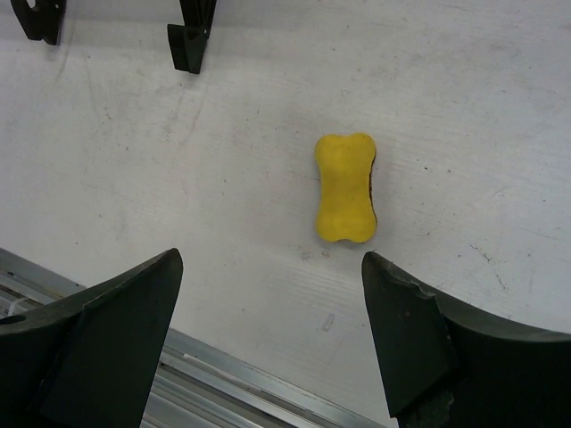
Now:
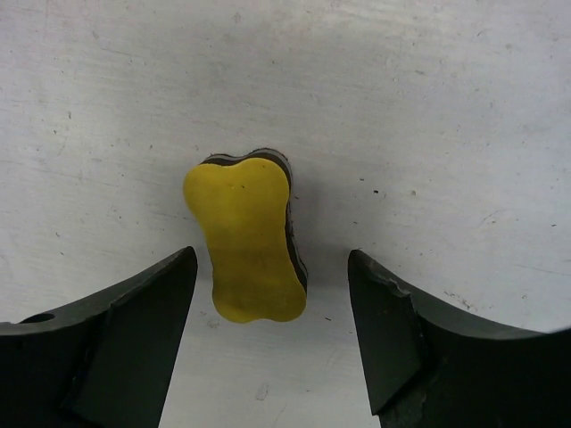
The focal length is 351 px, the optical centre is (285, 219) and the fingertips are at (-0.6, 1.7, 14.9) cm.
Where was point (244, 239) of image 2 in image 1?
[344, 179]
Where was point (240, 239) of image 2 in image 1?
[341, 179]
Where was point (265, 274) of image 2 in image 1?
[352, 204]
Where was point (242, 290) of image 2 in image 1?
[335, 214]
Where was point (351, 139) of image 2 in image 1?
[413, 135]
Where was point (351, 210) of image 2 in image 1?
[409, 179]
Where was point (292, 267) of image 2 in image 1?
[370, 202]
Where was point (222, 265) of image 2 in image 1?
[327, 195]
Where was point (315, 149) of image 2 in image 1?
[391, 139]
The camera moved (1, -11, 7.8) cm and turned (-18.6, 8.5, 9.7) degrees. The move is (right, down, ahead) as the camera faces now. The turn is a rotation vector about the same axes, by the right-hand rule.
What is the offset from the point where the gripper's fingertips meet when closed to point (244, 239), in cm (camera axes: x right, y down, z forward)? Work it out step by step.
Match in image 1: (344, 179)
Lens distortion: small
With the camera's turn undone = (344, 179) rotated by (18.6, -8.5, -9.7) degrees = (276, 50)
Parallax in y = 50 - 239 = -189 px
Pixels from centre = 50 - 219 = -169 px
Depth = (focal length * move down - pixels from centre * move ahead) / parallax = (351 * (-11) - (-169) * 7.8) / (-189) = (-3861 - (-1318.2)) / (-189) = -2542.8 / (-189) = 13.5 cm
Right of the camera = (x - centre x) * depth / focal length = (244 - 285) * 13.5 / 351 = -1.6 cm
Down from the camera = (y - centre y) * depth / focal length = (239 - 219) * 13.5 / 351 = 0.8 cm
From the fingertips = (right, down, depth) - fingertips = (-1.6, 0.8, 13.5) - (-0.6, 1.7, 14.9) = (-1.0, -0.9, -1.4) cm
Between the fingers? maybe
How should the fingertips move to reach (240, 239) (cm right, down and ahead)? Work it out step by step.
Match in image 1: (341, 179)
Lens distortion: small
With the camera's turn undone = (341, 179) rotated by (18.6, -8.5, -9.7) degrees = (273, 51)
Parallax in y = 51 - 239 = -188 px
Pixels from centre = 51 - 219 = -168 px
Depth = (focal length * move down - pixels from centre * move ahead) / parallax = (351 * (-11) - (-168) * 7.8) / (-188) = (-3861 - (-1310.4)) / (-188) = -2550.6 / (-188) = 13.6 cm
Right of the camera = (x - centre x) * depth / focal length = (240 - 285) * 13.6 / 351 = -1.7 cm
Down from the camera = (y - centre y) * depth / focal length = (239 - 219) * 13.6 / 351 = 0.8 cm
From the fingertips = (right, down, depth) - fingertips = (-1.7, 0.8, 13.6) - (-0.6, 1.7, 14.9) = (-1.1, -0.9, -1.3) cm
Between the fingers? maybe
